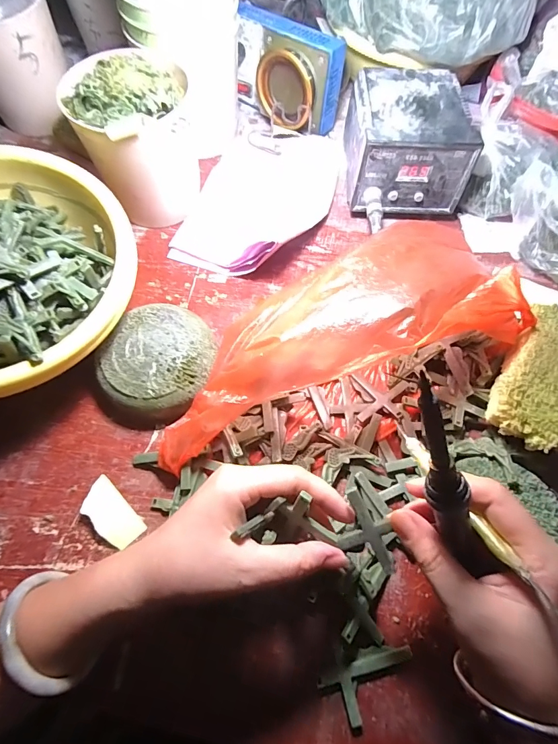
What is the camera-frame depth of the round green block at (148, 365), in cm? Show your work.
Opposite edges: (155, 303), (155, 427)
Real size across the line of sight ≈ 11.1 cm
Apparent size = 427 - 303 = 124 px
Focal length ≈ 390 px
Depth = focal length * real size / apparent size = 390 * 11.1 / 124 = 34.9 cm
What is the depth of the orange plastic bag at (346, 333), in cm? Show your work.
Opposite edges: (159, 444), (529, 304)
Real size across the line of sight ≈ 32.6 cm
Apparent size = sqrt((529 - 159)^2 + (444 - 304)^2) = 396 px
Depth = focal length * real size / apparent size = 390 * 32.6 / 396 = 32.1 cm
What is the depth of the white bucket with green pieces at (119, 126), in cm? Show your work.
Opposite edges: (87, 57), (184, 219)
Real size across the line of sight ≈ 19.0 cm
Apparent size = sqrt((184 - 87)^2 + (219 - 57)^2) = 189 px
Depth = focal length * real size / apparent size = 390 * 19.0 / 189 = 39.2 cm
